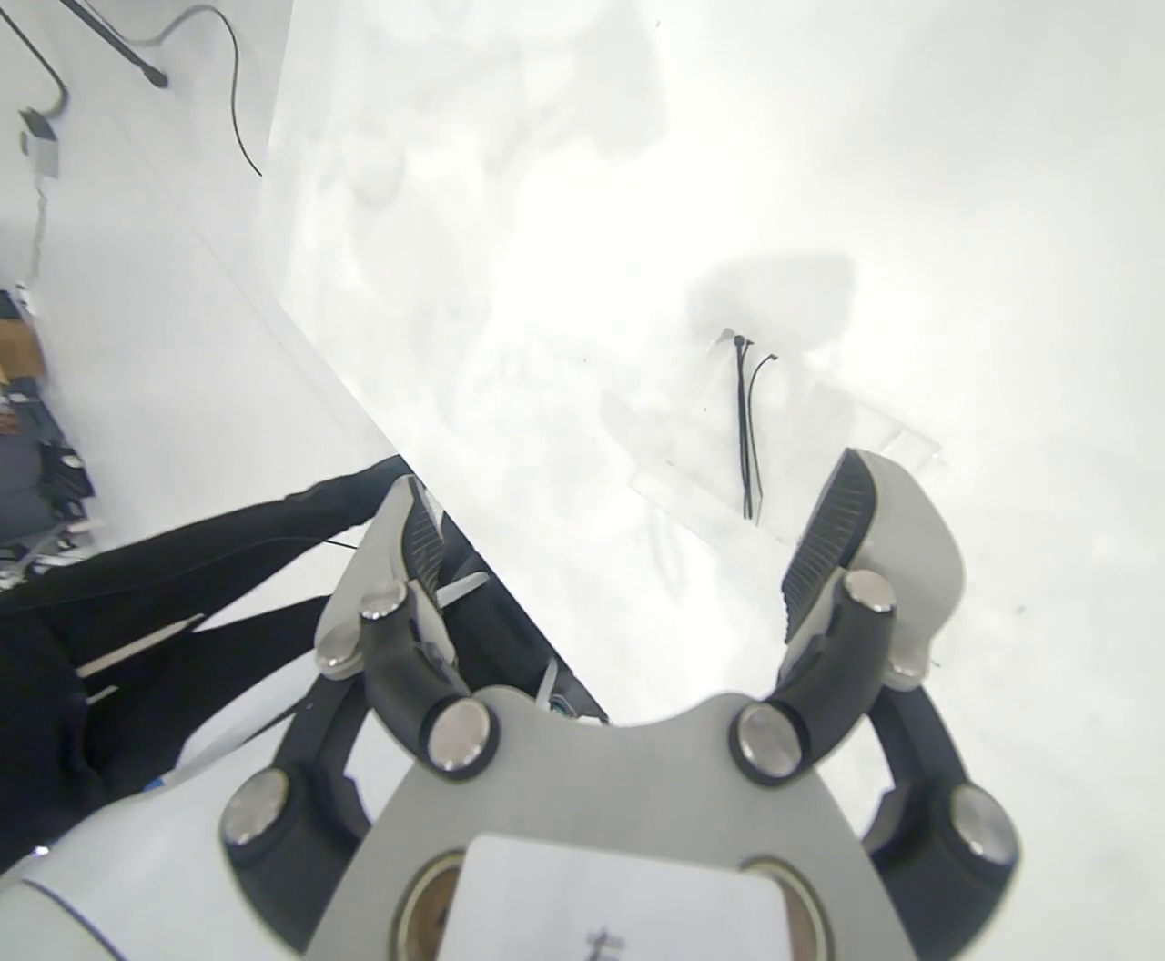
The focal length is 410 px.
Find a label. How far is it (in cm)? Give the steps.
Pixel: (528, 899)
Edge pixels: (454, 897), (783, 897)
Apparent span = 783 - 454 = 329 px
Physical span ~ 3.6 cm
Depth = focal length * physical span / apparent span = 410 * 3.6 / 329 = 4.5 cm
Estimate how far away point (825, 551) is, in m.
0.086
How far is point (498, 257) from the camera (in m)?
0.250
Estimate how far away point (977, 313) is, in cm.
15.9
